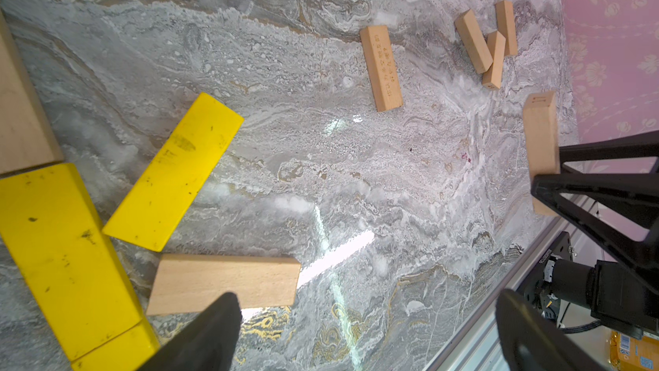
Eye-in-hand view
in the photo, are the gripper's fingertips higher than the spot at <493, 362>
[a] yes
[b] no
[a] yes
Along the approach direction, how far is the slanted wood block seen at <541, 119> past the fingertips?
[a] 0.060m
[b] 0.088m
[b] 0.088m
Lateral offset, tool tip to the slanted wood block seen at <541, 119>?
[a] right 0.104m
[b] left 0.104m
[a] right 0.104m
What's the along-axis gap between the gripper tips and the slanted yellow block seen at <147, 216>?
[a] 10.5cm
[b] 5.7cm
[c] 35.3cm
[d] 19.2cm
[b] 5.7cm
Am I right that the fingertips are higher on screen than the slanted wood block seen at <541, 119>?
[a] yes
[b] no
[b] no
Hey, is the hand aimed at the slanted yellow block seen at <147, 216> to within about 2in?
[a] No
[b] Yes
[a] No
